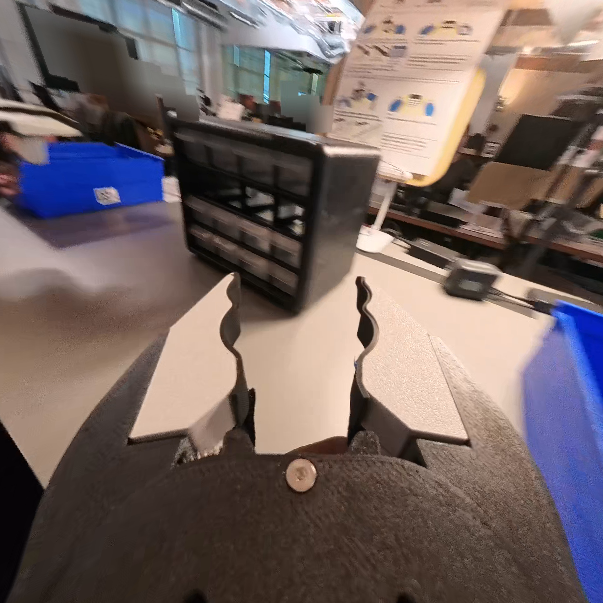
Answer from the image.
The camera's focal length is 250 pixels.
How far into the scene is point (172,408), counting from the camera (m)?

Around 0.066 m

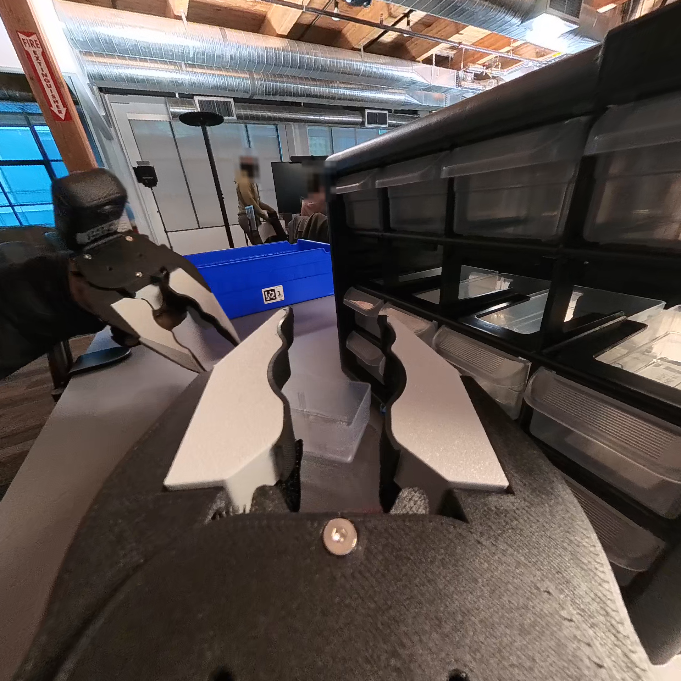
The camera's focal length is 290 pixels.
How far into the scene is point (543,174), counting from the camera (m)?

Around 0.107 m

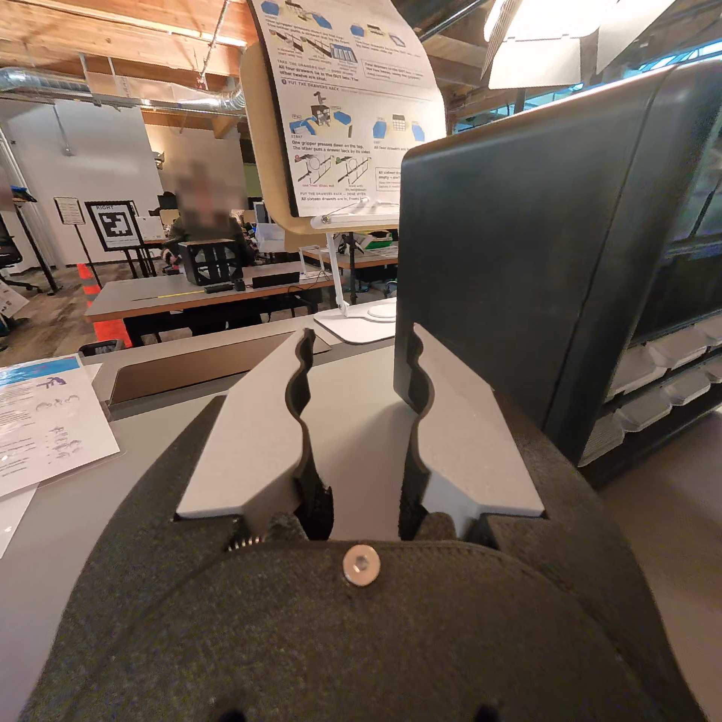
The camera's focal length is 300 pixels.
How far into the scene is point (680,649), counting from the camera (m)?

Around 0.134 m

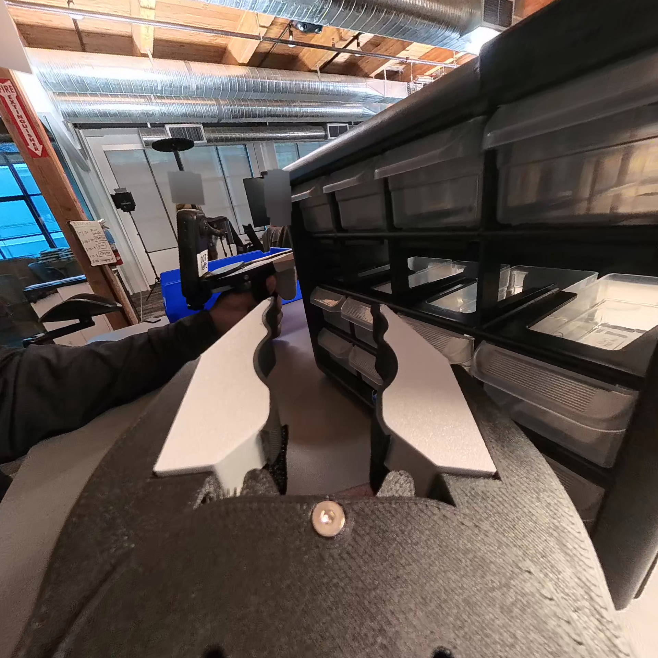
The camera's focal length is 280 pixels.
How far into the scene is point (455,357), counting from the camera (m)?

Around 0.148 m

